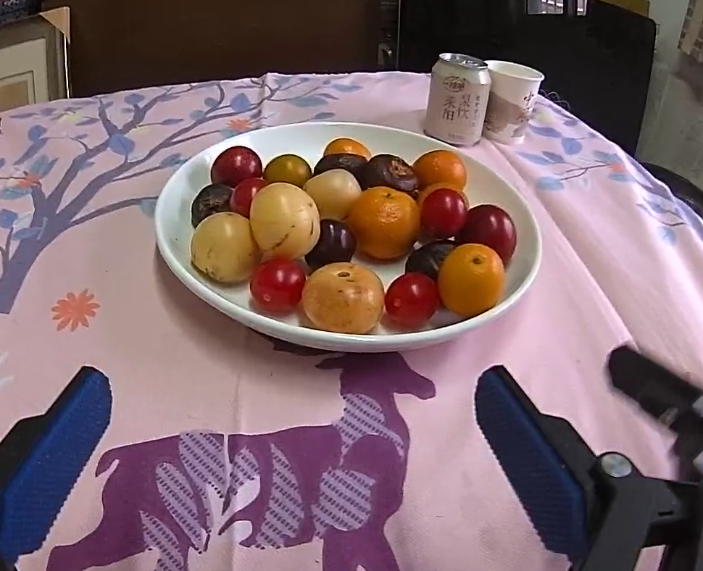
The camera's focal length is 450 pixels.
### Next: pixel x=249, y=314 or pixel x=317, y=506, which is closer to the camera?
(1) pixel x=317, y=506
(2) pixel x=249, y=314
1

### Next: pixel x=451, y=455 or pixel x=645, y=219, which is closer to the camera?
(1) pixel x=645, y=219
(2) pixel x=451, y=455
2

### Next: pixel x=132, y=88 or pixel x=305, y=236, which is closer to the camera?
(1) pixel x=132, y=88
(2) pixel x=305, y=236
2

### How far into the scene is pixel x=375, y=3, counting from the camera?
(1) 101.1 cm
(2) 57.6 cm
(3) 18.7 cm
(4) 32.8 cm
1

